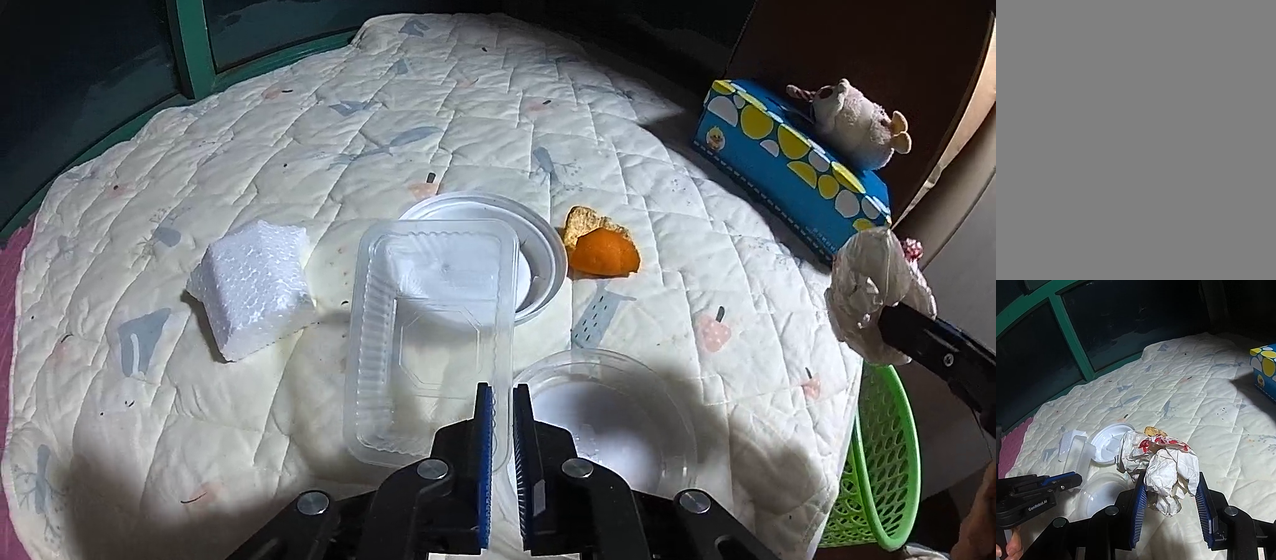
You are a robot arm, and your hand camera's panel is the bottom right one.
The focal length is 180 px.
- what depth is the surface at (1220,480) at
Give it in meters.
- 0.20 m
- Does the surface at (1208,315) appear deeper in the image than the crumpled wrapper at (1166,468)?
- Yes
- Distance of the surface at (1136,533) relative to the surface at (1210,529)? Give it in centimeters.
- 3 cm
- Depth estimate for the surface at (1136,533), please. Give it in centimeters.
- 7 cm
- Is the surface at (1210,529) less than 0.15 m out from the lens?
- Yes
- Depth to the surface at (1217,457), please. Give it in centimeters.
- 22 cm
